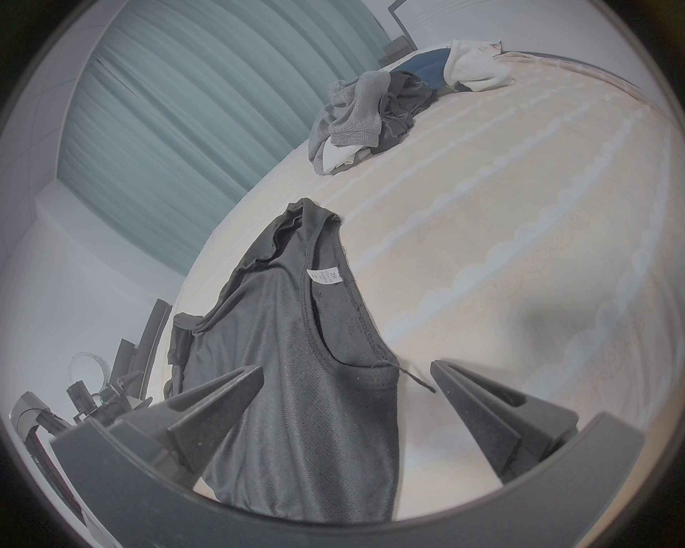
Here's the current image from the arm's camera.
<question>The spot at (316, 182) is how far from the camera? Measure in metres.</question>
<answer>The camera is 0.369 m from the spot at (316, 182).</answer>
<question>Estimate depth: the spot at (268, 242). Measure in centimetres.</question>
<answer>The camera is 28.5 cm from the spot at (268, 242).</answer>
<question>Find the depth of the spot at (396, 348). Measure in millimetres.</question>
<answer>Depth: 113 mm.</answer>
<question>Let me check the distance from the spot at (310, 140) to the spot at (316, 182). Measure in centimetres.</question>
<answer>I get 12.5 cm.</answer>
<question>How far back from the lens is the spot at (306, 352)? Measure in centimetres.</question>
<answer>About 14.8 cm.</answer>
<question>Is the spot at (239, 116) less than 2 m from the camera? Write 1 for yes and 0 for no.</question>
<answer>1</answer>
